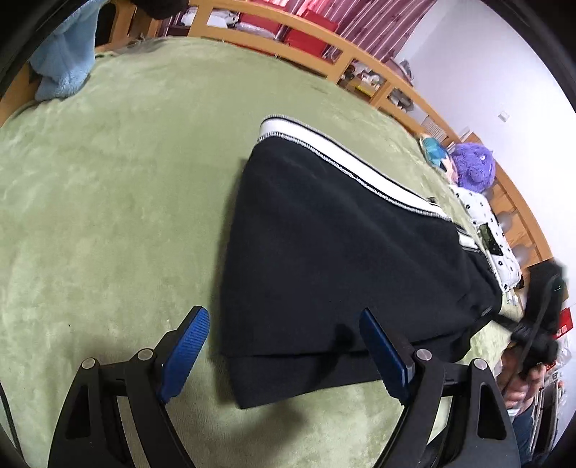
Q: need distance the wooden rail near (324,61) to pixel (151,332)
A: ~109.2 cm
Q: Please tell me the depth of the wooden rail near (324,61) as seen from the camera.
A: ~70.2 cm
Q: If you stretched a string from the black pants near (324,259) straight to the green blanket near (108,202), how long would it be?
A: ~20.3 cm
Q: Give me the range from the camera to pixel (320,351).
A: ~13.7 cm
